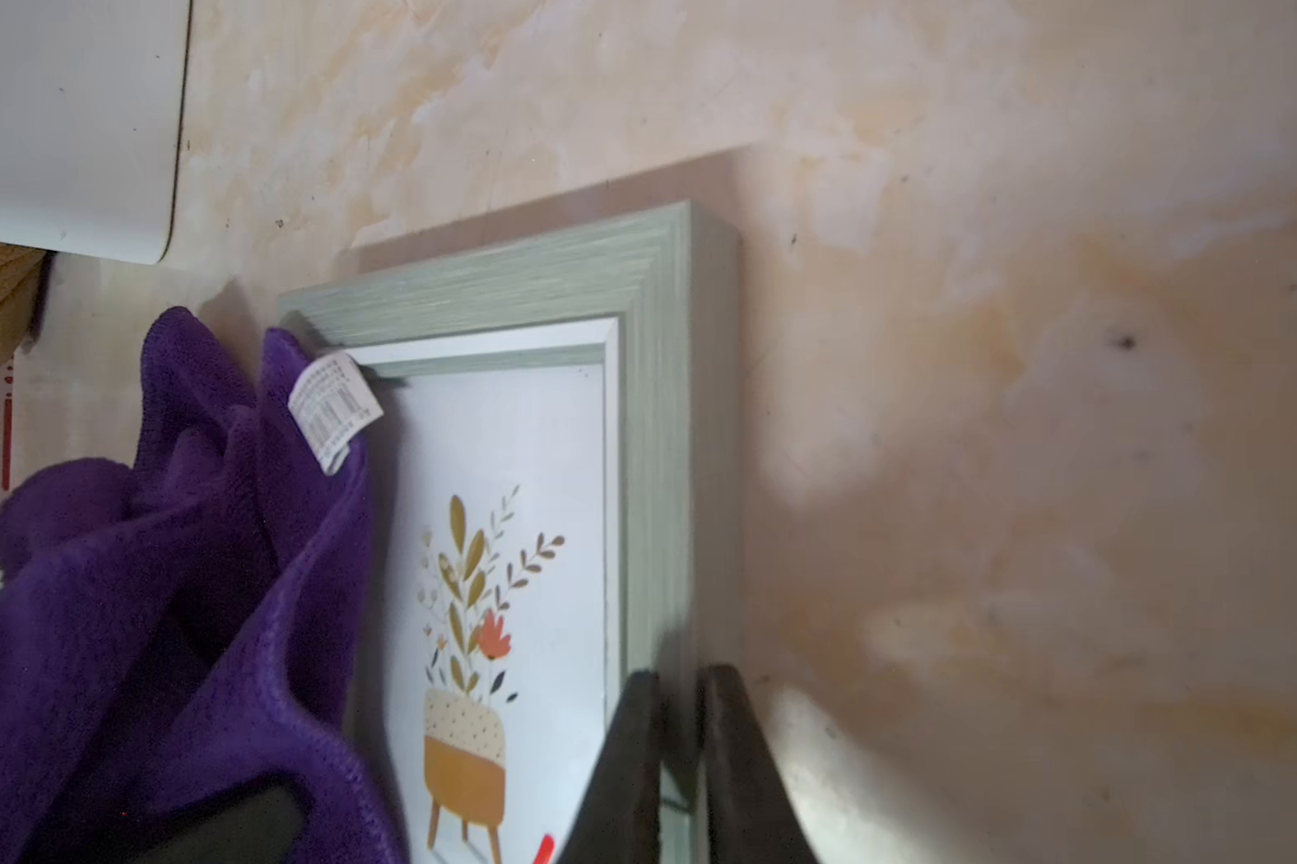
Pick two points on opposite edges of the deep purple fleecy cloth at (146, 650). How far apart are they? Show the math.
True span: about 14.2 cm
Endpoints: (146, 339), (146, 830)
Span in the image = 830 - 339 = 491 px
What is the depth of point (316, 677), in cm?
14.1
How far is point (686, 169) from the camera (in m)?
0.11
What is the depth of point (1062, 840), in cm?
8.0
